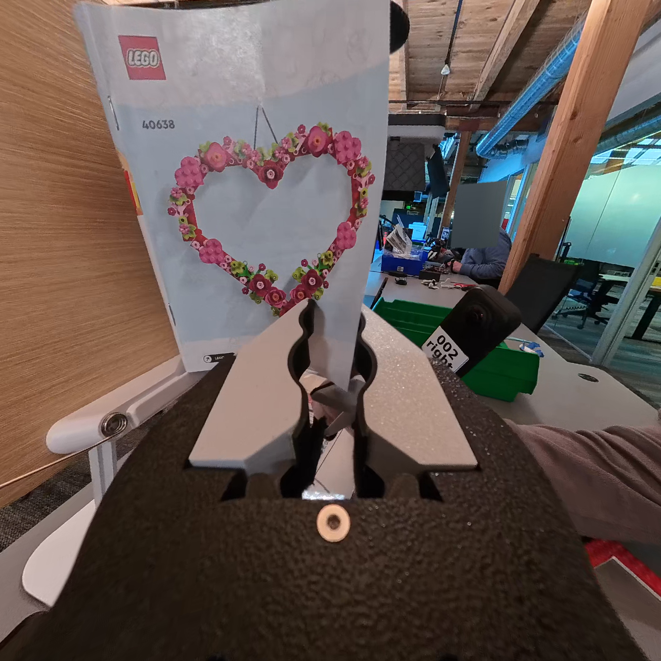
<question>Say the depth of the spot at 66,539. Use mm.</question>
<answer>Approximately 227 mm</answer>
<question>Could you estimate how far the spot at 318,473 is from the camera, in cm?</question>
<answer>Approximately 31.5 cm</answer>
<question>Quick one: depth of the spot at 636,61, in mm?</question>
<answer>Approximately 2914 mm</answer>
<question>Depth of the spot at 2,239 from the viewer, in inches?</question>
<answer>Approximately 4.5 in</answer>
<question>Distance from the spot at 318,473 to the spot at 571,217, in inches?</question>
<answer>Approximately 189.0 in</answer>
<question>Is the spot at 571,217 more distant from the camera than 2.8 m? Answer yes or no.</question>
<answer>Yes</answer>
